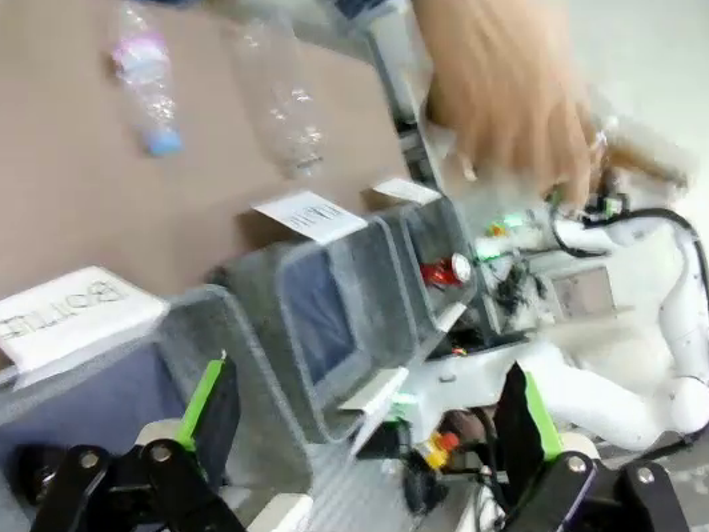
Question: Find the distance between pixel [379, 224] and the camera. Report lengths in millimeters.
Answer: 707 mm

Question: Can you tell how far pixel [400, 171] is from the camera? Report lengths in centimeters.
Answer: 108.0 cm

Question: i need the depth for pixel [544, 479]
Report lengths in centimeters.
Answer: 9.0 cm

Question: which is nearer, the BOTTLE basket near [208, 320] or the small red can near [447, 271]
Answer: the BOTTLE basket

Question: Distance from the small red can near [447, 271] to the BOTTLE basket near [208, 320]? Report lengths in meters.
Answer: 0.593 m

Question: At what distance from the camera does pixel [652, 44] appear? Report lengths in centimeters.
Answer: 262.2 cm

